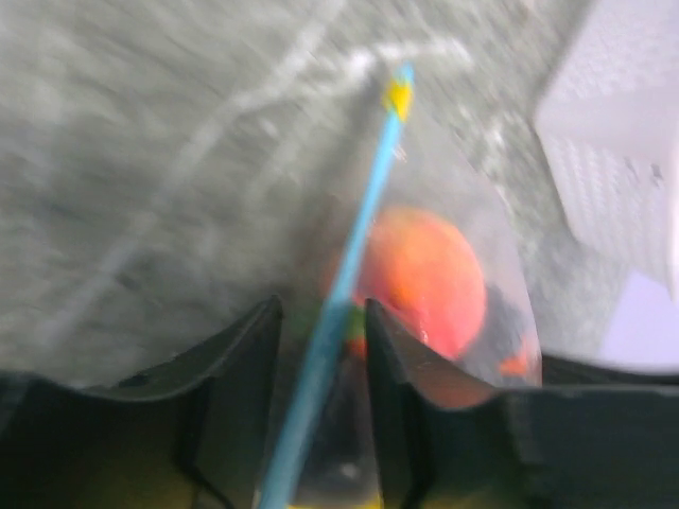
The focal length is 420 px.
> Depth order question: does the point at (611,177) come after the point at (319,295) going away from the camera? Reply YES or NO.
YES
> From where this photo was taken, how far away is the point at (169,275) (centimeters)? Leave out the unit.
15.5
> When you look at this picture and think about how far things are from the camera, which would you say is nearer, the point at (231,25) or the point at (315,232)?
point at (231,25)
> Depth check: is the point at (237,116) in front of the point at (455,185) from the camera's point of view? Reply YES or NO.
YES
